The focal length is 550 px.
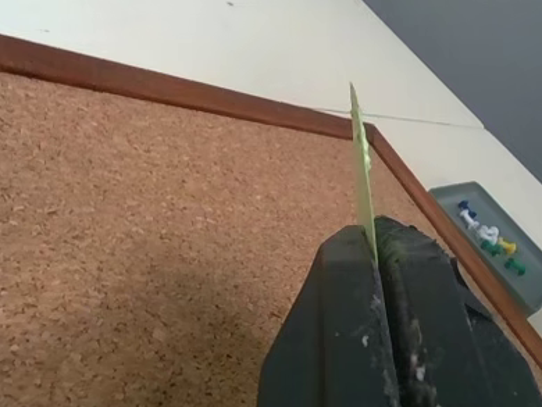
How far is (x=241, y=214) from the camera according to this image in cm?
19.3

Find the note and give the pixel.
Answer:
(360, 171)

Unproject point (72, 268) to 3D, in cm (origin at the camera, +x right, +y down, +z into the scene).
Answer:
(-4.8, 1.6, 13.8)

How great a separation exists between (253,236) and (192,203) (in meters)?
0.024

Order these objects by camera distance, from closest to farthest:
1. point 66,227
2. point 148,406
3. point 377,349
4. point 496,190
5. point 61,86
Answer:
point 377,349 → point 148,406 → point 66,227 → point 61,86 → point 496,190

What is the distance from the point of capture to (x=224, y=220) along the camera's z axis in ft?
0.608

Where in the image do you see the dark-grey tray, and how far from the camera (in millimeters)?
(534,270), 348 millimeters

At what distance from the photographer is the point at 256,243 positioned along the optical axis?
0.608 feet

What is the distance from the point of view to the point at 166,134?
0.660 ft

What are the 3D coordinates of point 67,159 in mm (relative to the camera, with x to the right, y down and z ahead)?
(-59, -13, 163)

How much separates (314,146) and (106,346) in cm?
16.3

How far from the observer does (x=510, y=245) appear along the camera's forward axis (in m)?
0.346

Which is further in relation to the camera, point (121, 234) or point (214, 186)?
point (214, 186)

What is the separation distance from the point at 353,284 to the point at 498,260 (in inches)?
11.73

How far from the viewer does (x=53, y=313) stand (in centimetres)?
12.7

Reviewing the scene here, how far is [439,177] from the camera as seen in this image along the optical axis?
0.385 meters

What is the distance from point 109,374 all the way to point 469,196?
0.307 metres

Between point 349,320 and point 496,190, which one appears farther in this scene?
point 496,190

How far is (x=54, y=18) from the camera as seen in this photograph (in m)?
0.231
